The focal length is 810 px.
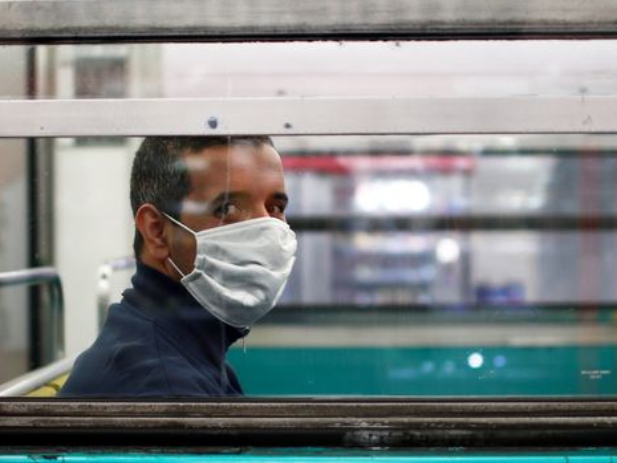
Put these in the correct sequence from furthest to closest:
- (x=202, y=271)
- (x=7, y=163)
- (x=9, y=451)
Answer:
(x=7, y=163) → (x=202, y=271) → (x=9, y=451)

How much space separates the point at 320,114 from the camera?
4.09 ft

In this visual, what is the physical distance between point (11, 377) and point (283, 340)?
127cm

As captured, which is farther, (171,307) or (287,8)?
(171,307)

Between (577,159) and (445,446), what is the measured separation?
8.89 feet

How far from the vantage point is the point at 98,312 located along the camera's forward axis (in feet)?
10.6

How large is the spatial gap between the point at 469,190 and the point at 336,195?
0.60 metres

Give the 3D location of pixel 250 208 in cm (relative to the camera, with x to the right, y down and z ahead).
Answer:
(-12, -4, 161)

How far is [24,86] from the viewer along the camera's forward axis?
1538 mm

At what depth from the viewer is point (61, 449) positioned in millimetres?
1255

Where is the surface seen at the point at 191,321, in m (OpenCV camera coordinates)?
(-0.24, 0.19, 1.67)

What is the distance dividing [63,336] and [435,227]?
1.68 m

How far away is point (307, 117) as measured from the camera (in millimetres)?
1241

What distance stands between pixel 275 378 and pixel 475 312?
3.16 ft

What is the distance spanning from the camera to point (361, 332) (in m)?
3.66

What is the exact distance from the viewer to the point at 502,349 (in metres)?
3.62

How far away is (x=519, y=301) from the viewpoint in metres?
3.71

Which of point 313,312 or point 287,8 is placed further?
point 313,312

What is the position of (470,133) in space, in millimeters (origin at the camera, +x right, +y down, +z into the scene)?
(248, -151, 1269)

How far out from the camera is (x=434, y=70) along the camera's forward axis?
3.47 meters

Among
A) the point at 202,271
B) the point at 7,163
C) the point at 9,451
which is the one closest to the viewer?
the point at 9,451

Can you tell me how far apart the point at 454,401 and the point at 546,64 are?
239 cm

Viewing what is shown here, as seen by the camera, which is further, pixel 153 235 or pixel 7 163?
pixel 7 163
